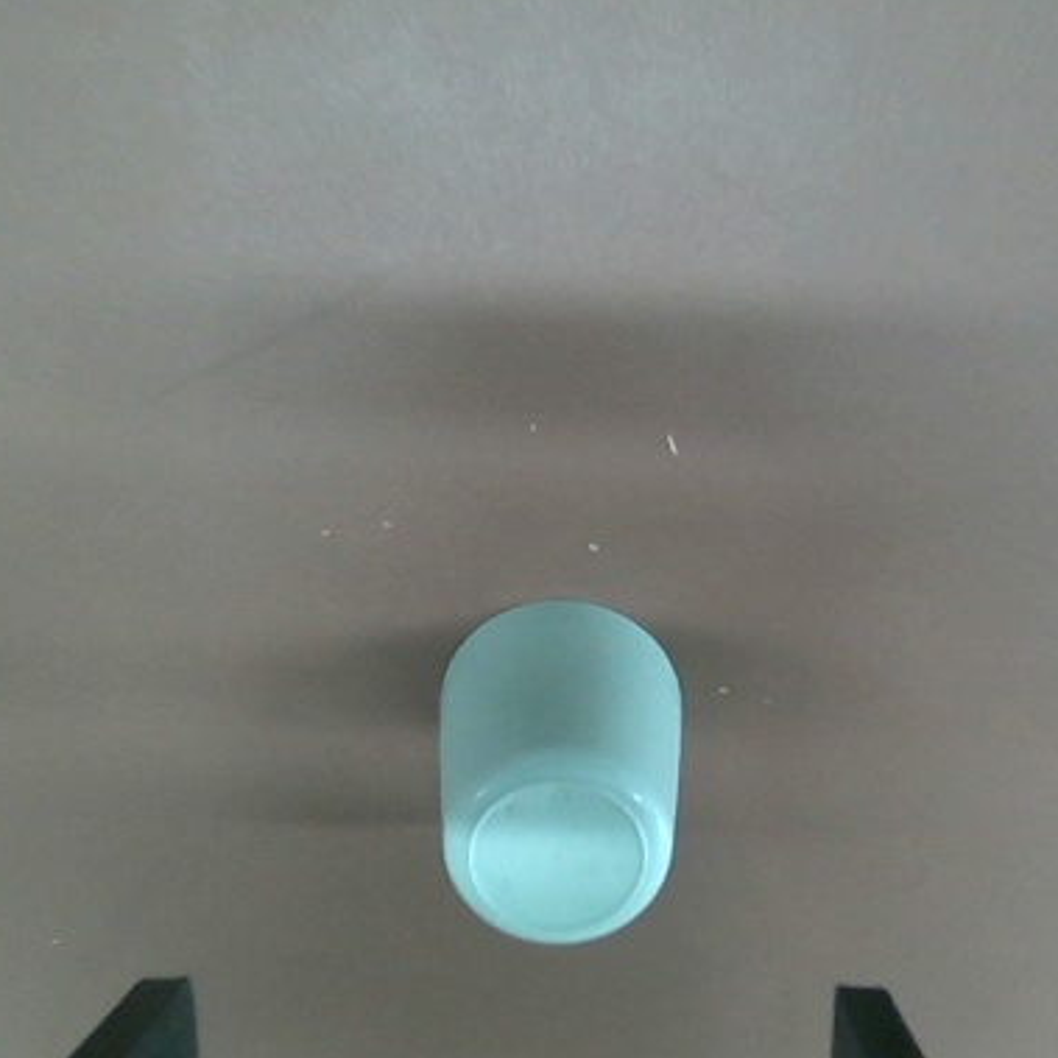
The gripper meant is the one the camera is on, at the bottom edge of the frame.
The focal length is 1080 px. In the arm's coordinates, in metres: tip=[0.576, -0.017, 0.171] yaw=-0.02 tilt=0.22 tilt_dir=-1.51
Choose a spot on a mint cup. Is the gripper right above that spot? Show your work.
Mint cup: pixel (559, 810)
Going straight down, the gripper lands at: (538, 715)
Error right in the image: about 0.004 m
Error up in the image: about -0.016 m
Image right, in the arm's axes = (cos(yaw), sin(yaw)) = (cos(-0.02), sin(-0.02)) = (1.000, -0.020)
Image up, in the arm's axes = (-sin(yaw), cos(yaw)) = (0.020, 1.000)
Move = error right * image right + error up * image up = 0.004 * (1.000, -0.020) + (-0.016) * (0.020, 1.000) = (0.004, -0.016) m
Target = tip + move = (0.576, -0.017) + (0.004, -0.016) = (0.580, -0.033) m
Length of the move = sqrt(0.004^2 + (-0.016)^2) = 0.016 m
Lined up (within 0.02 m)? 0.016 < 0.02, so yes
